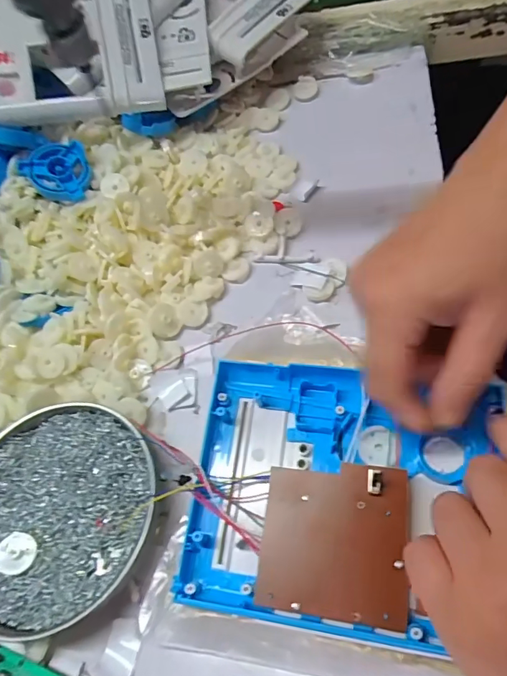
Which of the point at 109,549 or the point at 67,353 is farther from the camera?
the point at 67,353

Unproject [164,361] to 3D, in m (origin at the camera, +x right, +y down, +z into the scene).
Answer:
(-0.066, 0.018, 0.345)

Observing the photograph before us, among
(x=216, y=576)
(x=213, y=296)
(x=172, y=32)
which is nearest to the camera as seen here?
(x=216, y=576)

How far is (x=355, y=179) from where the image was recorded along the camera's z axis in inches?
15.73

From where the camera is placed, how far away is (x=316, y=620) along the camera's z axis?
22.6 cm

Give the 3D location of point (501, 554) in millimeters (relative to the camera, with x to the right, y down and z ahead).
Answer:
(94, 82, 177)

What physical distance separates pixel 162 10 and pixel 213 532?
1.396ft

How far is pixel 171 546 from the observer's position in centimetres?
26.6

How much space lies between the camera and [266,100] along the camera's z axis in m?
0.456

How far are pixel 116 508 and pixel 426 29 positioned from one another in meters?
0.506

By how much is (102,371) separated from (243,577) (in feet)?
0.582

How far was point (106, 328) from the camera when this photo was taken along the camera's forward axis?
1.134 feet

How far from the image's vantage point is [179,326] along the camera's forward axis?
0.354m

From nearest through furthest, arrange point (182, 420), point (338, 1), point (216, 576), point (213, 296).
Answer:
1. point (216, 576)
2. point (182, 420)
3. point (213, 296)
4. point (338, 1)

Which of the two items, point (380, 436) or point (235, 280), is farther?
point (235, 280)

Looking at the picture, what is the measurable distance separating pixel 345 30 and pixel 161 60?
0.636 ft

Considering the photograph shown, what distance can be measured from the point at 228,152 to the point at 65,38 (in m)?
0.201

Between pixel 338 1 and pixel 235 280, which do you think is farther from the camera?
pixel 338 1

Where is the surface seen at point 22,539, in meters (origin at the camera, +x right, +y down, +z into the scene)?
(-0.147, 0.128, 0.297)

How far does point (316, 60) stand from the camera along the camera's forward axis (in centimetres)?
46.2

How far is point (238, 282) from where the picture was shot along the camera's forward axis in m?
0.369

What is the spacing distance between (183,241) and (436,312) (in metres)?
0.232

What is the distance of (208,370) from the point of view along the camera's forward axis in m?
0.342
